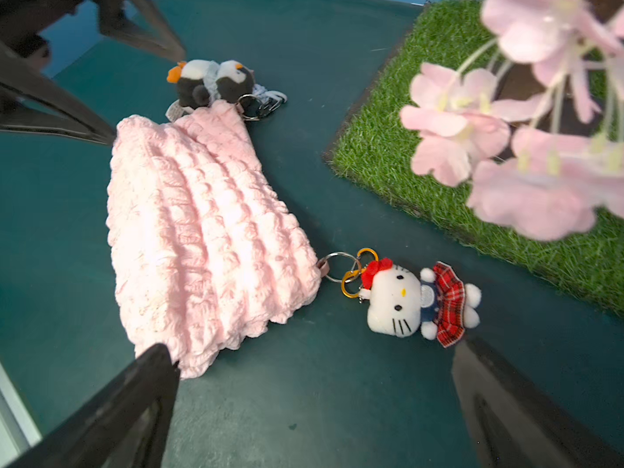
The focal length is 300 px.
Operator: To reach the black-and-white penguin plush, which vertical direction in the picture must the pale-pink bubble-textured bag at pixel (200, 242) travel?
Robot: up
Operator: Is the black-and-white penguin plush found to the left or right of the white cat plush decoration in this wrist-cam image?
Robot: left
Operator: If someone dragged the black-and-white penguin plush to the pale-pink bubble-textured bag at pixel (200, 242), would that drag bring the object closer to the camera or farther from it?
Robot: closer
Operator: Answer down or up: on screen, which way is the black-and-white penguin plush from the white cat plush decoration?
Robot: up
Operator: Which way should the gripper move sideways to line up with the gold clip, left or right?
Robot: right
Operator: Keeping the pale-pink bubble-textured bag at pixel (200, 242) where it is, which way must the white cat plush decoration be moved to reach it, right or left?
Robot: left
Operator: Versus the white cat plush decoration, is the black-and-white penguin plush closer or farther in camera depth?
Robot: farther
